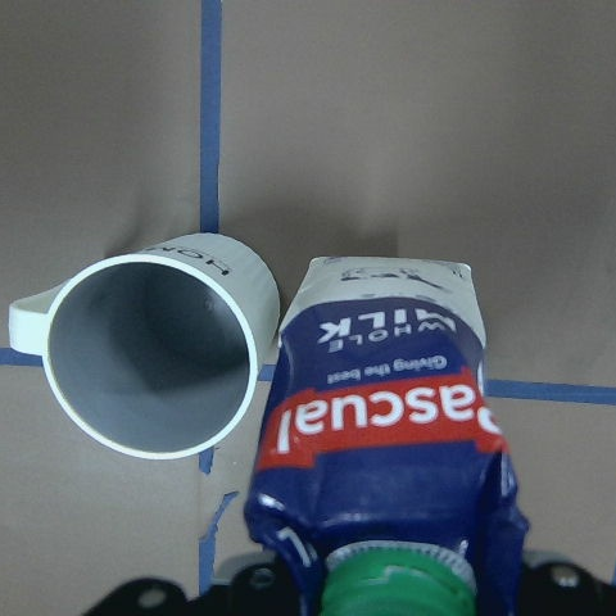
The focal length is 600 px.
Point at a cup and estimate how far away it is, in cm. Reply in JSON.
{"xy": [152, 343], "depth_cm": 31.8}
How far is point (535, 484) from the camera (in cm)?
33.5
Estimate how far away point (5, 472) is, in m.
0.354
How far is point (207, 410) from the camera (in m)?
0.277
